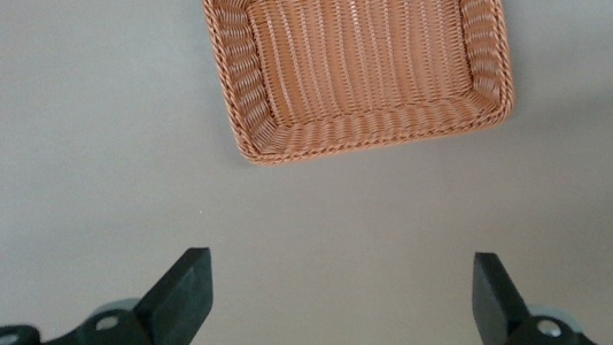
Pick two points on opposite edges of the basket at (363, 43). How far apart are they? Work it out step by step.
Real span ≈ 34.3 cm
Opposite edges: (220, 72), (502, 18)
Span in pixels = sqrt((502 - 220)^2 + (72 - 18)^2) = 287 px
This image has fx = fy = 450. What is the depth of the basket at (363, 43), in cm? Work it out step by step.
Depth = focal length * real span / span in pixels = 450 * 34.3 / 287 = 53.8 cm
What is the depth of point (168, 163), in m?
0.618
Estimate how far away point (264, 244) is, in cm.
63.4
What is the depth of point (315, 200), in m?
0.622
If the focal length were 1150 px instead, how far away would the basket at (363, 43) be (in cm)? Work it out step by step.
Depth = focal length * real span / span in pixels = 1150 * 34.3 / 287 = 137.4 cm
